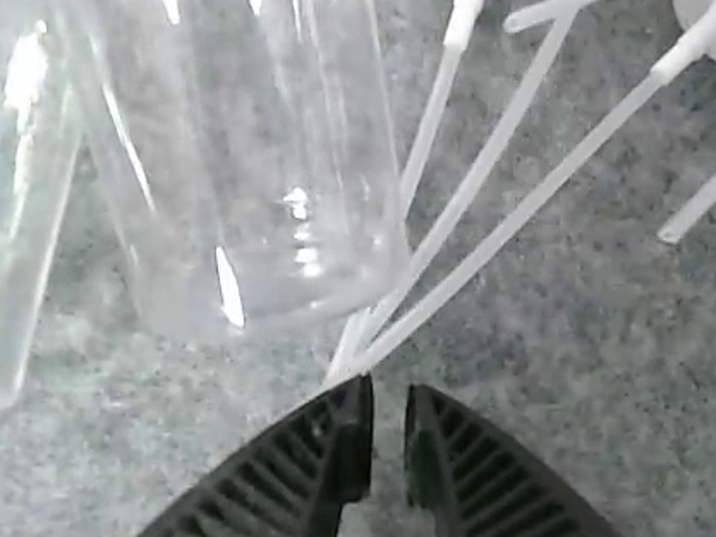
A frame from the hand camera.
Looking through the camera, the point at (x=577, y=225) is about 5 inches away.
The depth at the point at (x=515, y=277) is 5 inches.
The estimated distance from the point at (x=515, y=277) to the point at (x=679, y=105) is 2 inches.
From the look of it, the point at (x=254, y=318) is 5 inches from the camera.
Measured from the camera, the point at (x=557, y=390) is 5 inches away.
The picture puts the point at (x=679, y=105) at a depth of 6 inches.
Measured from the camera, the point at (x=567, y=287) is 5 inches away.
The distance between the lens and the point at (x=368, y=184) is 6 inches.
